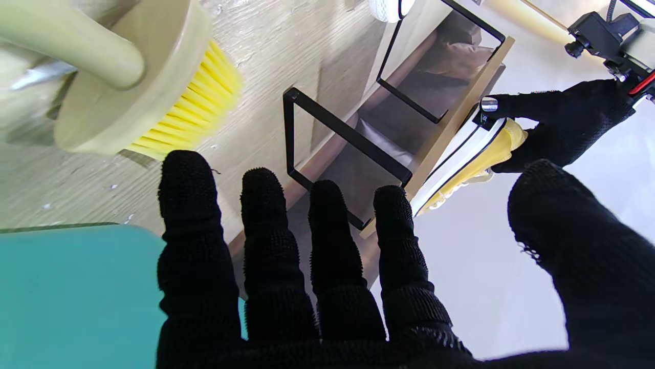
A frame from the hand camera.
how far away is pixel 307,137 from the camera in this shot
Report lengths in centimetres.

42.3cm.

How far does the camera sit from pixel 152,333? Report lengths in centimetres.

13.3cm.

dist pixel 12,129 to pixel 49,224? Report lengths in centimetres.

6.7cm.

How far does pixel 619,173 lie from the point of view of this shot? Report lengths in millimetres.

582mm.

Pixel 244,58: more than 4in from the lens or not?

Yes.

